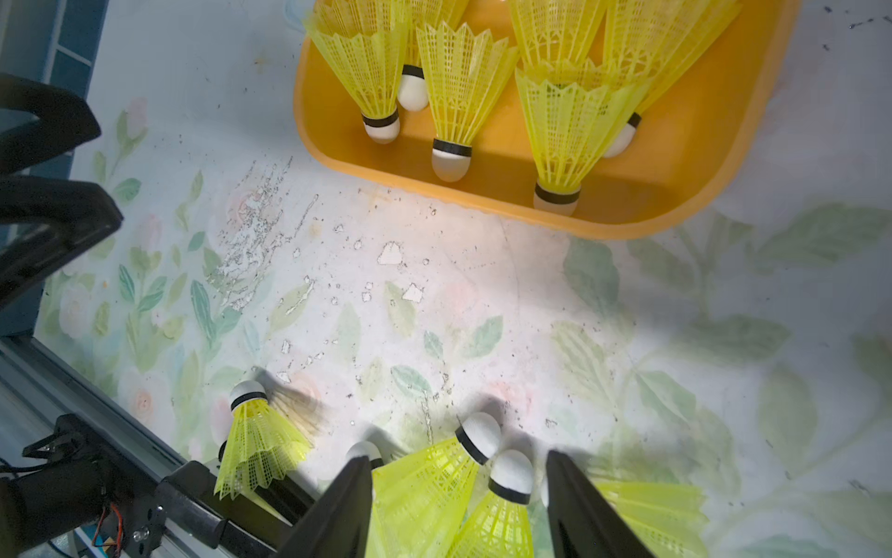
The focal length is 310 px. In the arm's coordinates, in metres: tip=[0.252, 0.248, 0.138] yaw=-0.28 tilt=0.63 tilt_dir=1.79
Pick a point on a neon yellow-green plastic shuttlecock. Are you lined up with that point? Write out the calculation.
Neon yellow-green plastic shuttlecock: at (555, 26)
Going straight down, the gripper lands at: (513, 383)
Offset right in the image ≈ 0.033 m
Offset up in the image ≈ 0.193 m
Image right, in the arm's axes = (cos(yaw), sin(yaw)) = (cos(-0.28), sin(-0.28)) = (0.961, -0.276)
Image up, in the arm's axes = (-sin(yaw), cos(yaw)) = (0.276, 0.961)
Move = offset right × image right + offset up × image up = 0.033 × (0.961, -0.276) + 0.193 × (0.276, 0.961) = (0.085, 0.176) m
Target = tip + move = (0.252, 0.248) + (0.085, 0.176) = (0.337, 0.424) m
Distance to move = √(0.085² + 0.176²) = 0.195 m
Lined up (within 0.02 m)? 0.195 ≥ 0.02, so no
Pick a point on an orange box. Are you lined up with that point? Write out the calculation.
Orange box: at (646, 189)
Going straight down, the gripper lands at: (513, 383)
Offset right in the image ≈ 0.083 m
Offset up in the image ≈ 0.116 m
Image right, in the arm's axes = (cos(yaw), sin(yaw)) = (cos(-0.28), sin(-0.28)) = (0.961, -0.276)
Image up, in the arm's axes = (-sin(yaw), cos(yaw)) = (0.276, 0.961)
Move = offset right × image right + offset up × image up = 0.083 × (0.961, -0.276) + 0.116 × (0.276, 0.961) = (0.112, 0.089) m
Target = tip + move = (0.252, 0.248) + (0.112, 0.089) = (0.364, 0.337) m
Distance to move = √(0.112² + 0.089²) = 0.143 m
Lined up (within 0.02 m)? 0.143 ≥ 0.02, so no
